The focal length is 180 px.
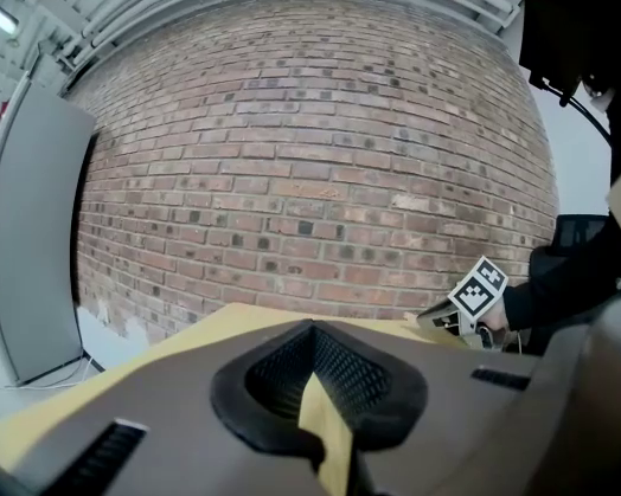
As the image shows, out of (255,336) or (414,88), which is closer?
(255,336)

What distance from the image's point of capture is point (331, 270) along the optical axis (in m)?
0.52

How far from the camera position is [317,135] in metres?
0.51

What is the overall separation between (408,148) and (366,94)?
0.826 ft

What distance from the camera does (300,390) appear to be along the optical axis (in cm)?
9.1

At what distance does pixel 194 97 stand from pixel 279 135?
46.2 cm

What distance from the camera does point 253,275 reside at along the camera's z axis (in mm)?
536

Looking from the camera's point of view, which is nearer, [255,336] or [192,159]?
[255,336]

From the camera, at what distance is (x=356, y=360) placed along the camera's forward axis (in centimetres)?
7.3

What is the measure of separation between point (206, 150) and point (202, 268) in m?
0.41

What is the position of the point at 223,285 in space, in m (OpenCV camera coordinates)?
(-0.281, 0.125, 0.544)

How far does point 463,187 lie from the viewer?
1.605 feet

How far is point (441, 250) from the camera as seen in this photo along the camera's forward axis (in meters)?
0.50

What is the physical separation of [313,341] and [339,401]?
3.8 cm

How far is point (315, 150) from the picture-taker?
511 mm

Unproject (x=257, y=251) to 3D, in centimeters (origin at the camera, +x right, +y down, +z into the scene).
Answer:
(-16.0, 1.2, 53.3)

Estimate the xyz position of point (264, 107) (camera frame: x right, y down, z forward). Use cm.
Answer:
(-16.1, -49.3, 51.3)

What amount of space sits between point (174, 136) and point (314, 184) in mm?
607

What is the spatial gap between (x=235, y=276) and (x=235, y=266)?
3.0 cm

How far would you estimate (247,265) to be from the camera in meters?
0.54
